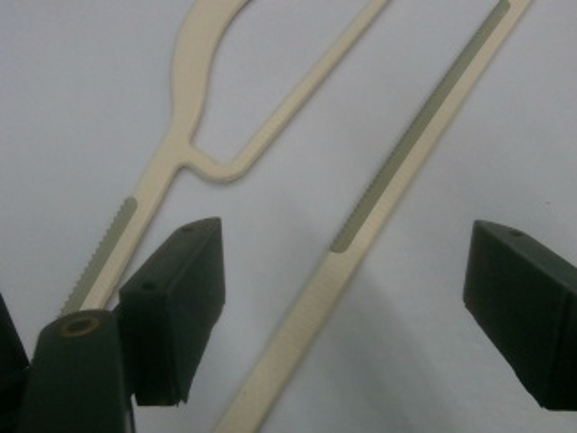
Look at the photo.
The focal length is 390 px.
The range from the camera to the spot at pixel [541, 410] is 13 cm.
The segment joining the spot at pixel [334, 231] and the spot at pixel [541, 410] has a length of 9 cm.
The estimated depth of the spot at pixel [69, 87] from the camera is 17 cm.
Of the two, the spot at pixel [285, 307] and the spot at pixel [567, 101], the farther is the spot at pixel [567, 101].
